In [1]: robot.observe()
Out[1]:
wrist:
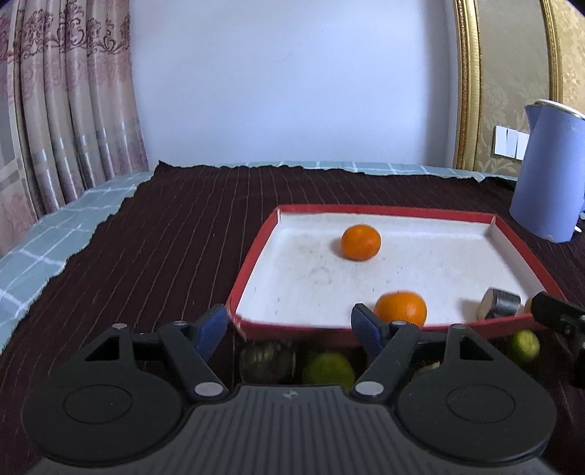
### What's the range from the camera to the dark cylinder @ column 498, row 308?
17.6 centimeters from the camera.

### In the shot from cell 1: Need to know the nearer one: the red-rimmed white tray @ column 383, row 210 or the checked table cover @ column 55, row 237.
The red-rimmed white tray, by the look of it.

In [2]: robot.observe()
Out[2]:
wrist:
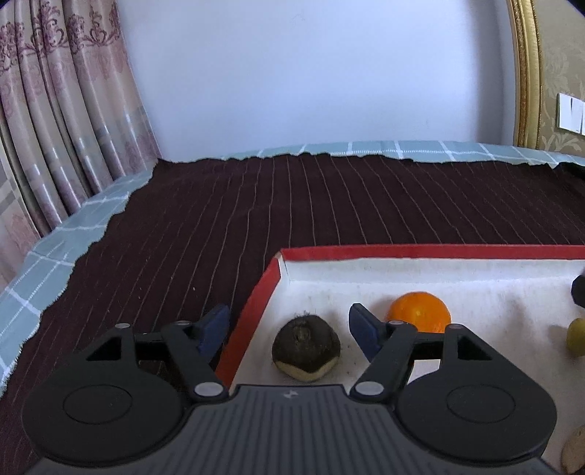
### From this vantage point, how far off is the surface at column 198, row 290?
Maybe 24.3 centimeters.

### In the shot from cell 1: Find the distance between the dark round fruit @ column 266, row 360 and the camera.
Around 17.4 centimeters.

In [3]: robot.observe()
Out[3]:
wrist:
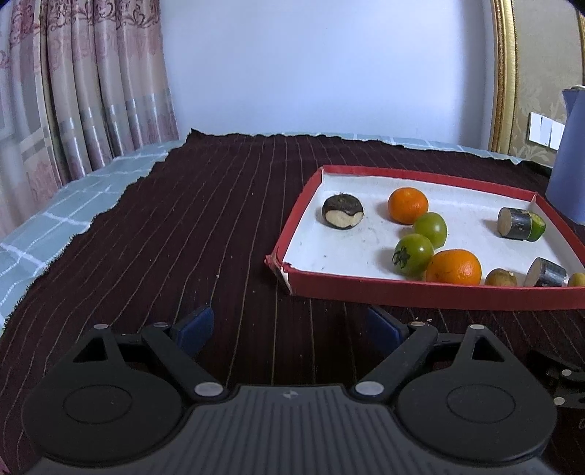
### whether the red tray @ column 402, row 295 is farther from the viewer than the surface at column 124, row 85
no

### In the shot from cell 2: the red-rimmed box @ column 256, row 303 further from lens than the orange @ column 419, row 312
yes

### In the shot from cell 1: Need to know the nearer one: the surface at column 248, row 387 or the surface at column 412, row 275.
The surface at column 248, row 387, I think.

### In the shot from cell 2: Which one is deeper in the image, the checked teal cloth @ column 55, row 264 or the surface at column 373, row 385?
The checked teal cloth @ column 55, row 264 is more distant.

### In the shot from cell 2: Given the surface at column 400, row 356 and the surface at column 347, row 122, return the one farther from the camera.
The surface at column 347, row 122 is further away.

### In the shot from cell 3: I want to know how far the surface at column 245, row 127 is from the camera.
Somewhere near 97.8 centimeters.

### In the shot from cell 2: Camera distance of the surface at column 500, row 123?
Approximately 52.2 centimeters.

